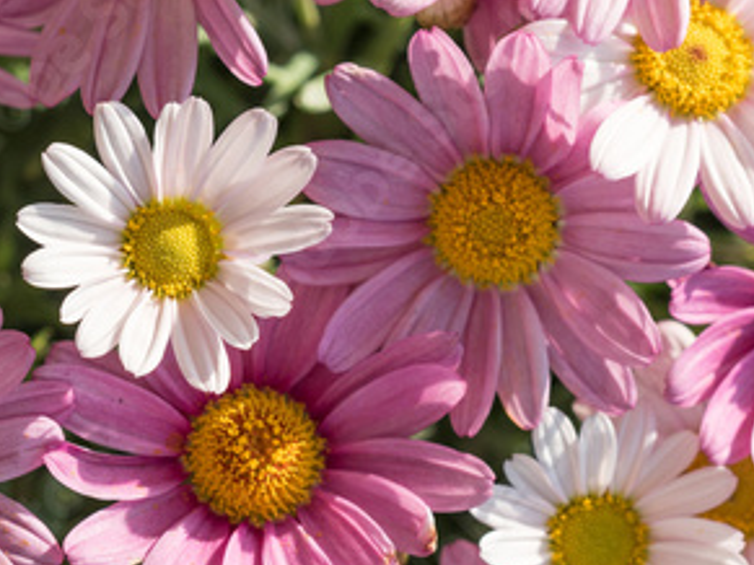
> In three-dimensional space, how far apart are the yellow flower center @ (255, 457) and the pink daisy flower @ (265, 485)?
0.004 meters
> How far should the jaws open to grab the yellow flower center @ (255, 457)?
0.016 meters
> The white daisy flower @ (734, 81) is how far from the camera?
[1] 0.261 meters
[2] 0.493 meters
1
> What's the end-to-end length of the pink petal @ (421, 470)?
0.018 meters
